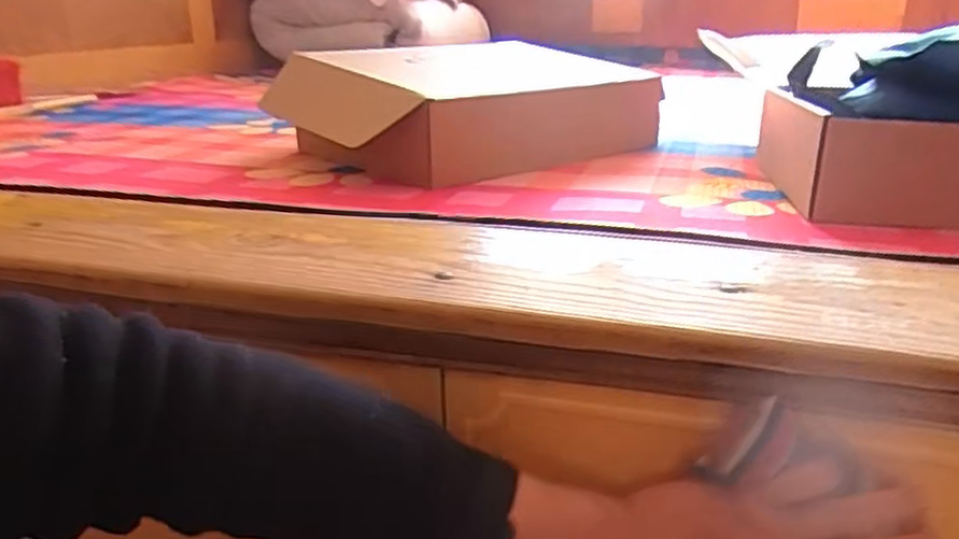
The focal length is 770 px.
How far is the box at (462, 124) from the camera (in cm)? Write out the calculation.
Edges: (260, 106), (661, 83)
Real size ≈ 47.6 cm
Size in pixels = √((661 - 260)² + (106 - 83)²) = 402 px
Depth = focal length · real size / size in pixels = 770 · 47.6 / 402 = 91.2 cm
